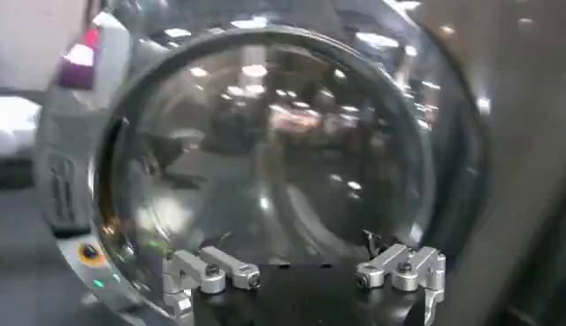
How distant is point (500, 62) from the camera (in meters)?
0.385

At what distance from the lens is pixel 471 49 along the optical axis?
0.393 m

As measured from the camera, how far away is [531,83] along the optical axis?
36.7 cm

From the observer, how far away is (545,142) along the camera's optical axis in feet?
1.204

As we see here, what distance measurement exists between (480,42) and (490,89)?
0.206ft

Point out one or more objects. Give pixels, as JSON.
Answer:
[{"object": "closed bowl glass", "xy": [266, 151]}]

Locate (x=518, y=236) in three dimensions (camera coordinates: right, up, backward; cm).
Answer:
(32.0, -9.4, -39.9)

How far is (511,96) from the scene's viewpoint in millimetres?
383

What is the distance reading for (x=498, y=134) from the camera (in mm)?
395

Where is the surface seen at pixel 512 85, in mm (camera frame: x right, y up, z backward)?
(297, 109, -381)

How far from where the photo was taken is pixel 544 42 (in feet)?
1.165

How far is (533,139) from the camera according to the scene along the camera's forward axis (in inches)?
14.70

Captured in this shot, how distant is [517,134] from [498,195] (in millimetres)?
85
